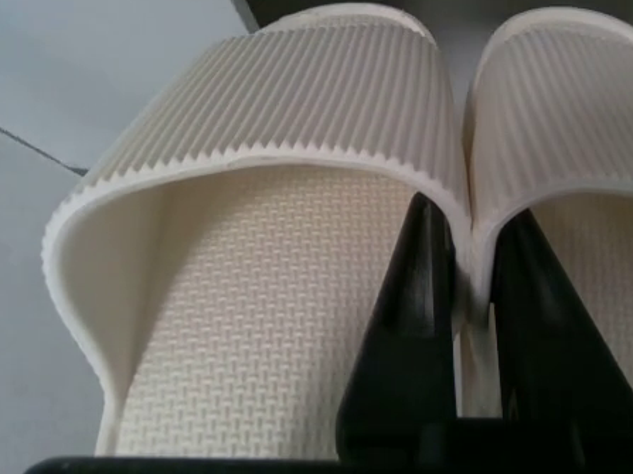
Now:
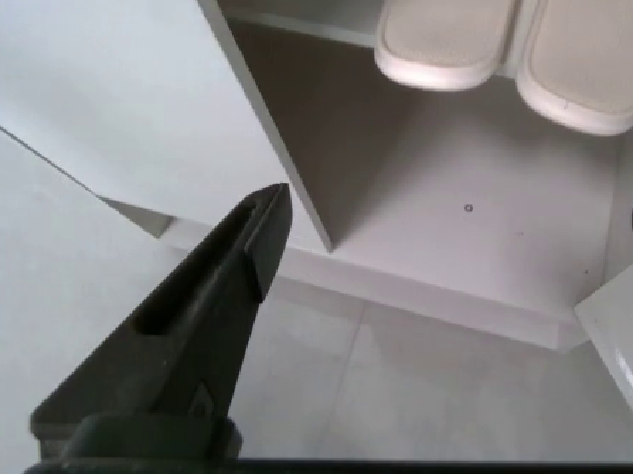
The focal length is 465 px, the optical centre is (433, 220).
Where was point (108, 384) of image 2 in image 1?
on the gripper
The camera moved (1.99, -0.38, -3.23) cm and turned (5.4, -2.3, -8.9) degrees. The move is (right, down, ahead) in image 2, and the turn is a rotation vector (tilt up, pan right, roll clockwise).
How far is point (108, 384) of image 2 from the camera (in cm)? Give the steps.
Same point in image 1: it moves with the camera, so can't triangulate
Depth by eye: about 6.5 cm
